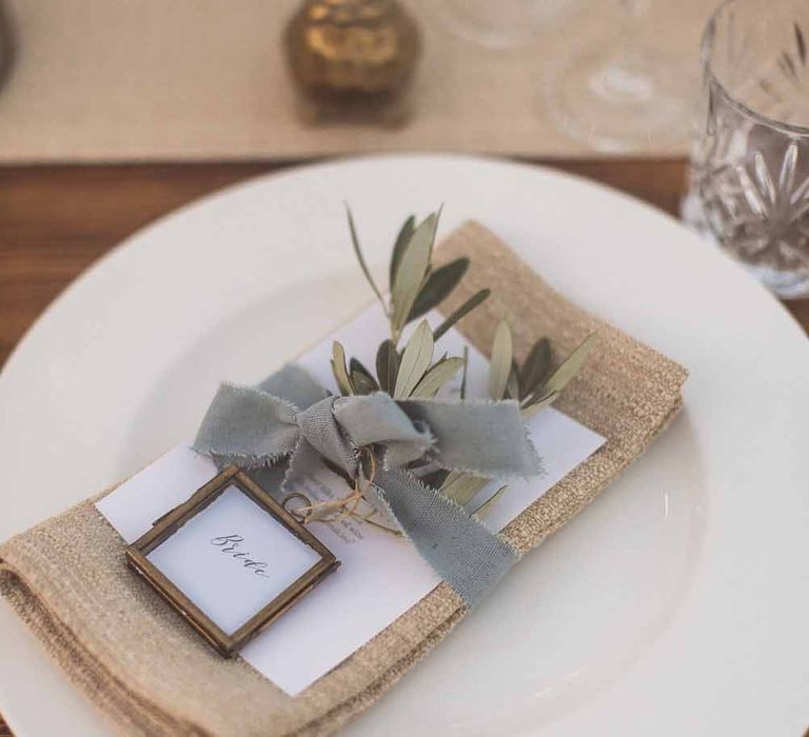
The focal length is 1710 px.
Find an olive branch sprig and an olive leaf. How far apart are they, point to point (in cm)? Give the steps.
Olive branch sprig: at (420, 347), depth ≈ 58.0 cm
Olive leaf: at (412, 272), depth ≈ 61.9 cm
Gap in the image plane ≈ 2.8 cm
Depth gap = 61.9 - 58.0 = 3.9 cm
Straight-line distance = sqrt(gap in the image plane^2 + depth gap^2) = sqrt(2.8^2 + 3.9^2) = 4.8 cm
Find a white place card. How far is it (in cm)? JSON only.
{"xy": [346, 537], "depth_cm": 58.7}
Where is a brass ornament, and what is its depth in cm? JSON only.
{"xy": [185, 602], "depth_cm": 55.6}
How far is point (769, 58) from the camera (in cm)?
71.5
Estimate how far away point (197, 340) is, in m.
0.664
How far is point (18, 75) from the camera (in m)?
0.783
